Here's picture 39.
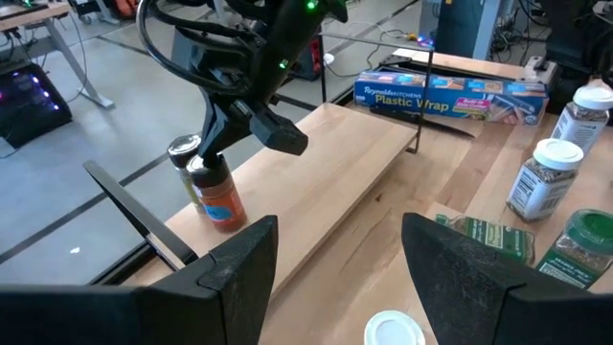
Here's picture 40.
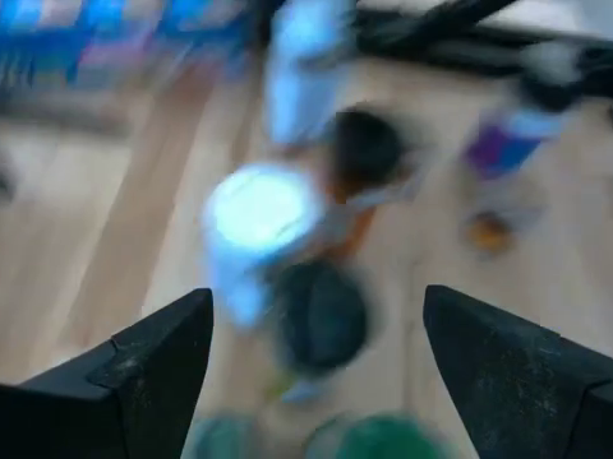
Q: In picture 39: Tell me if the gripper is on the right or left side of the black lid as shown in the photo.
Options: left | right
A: right
